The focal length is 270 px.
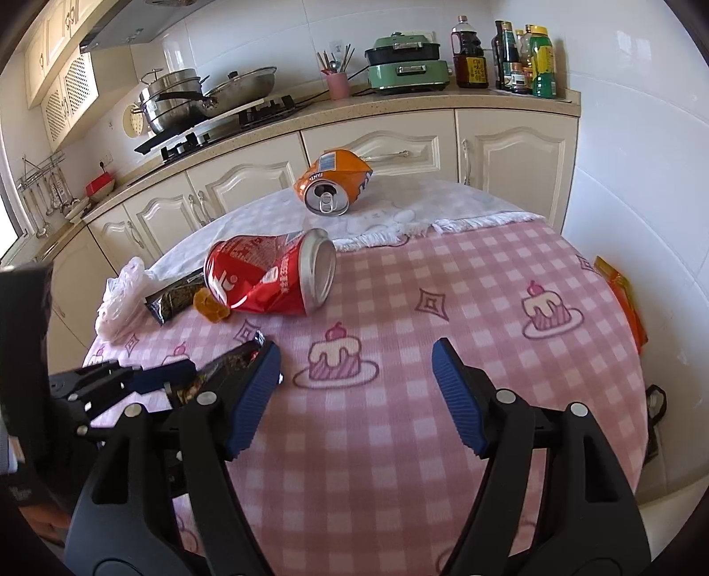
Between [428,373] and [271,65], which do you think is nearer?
[428,373]

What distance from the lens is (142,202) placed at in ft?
2.59

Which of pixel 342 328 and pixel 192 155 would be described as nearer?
pixel 342 328

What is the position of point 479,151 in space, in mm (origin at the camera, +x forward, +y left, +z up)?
(648, -339, 334)

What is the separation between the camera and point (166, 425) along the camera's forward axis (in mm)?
60

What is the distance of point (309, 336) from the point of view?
193 mm

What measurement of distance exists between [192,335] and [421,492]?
221 mm

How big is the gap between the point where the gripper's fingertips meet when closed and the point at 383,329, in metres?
0.06

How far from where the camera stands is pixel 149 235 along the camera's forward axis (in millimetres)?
890

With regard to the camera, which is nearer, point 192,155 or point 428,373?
point 428,373

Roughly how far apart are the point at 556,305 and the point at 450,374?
132 millimetres

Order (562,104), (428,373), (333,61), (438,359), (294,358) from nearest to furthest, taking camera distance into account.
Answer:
(438,359) < (428,373) < (294,358) < (562,104) < (333,61)

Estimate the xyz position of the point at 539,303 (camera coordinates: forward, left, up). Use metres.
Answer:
(0.168, -0.135, -0.022)

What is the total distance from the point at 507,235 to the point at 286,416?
0.789ft

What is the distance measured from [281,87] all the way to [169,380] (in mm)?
1259

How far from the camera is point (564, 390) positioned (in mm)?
117

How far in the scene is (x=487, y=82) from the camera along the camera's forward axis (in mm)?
709

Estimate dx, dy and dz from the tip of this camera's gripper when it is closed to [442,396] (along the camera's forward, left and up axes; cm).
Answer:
(1.0, -4.7, -3.4)

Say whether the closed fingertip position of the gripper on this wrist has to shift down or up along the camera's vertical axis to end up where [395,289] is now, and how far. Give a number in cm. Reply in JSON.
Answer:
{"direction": "up", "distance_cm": 2.3}

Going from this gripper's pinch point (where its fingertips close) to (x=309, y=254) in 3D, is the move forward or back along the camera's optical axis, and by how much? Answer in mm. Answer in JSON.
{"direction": "forward", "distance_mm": 48}

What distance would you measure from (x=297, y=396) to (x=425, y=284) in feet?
0.41

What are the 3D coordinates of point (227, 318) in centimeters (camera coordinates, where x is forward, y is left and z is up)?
(22.3, 11.5, -4.1)

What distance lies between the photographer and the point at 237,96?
73.1cm

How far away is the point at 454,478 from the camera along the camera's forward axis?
0.10 m

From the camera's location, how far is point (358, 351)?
0.575 ft

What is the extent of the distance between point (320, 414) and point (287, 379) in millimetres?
35

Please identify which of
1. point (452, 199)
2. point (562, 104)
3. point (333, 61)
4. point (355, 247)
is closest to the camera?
point (355, 247)
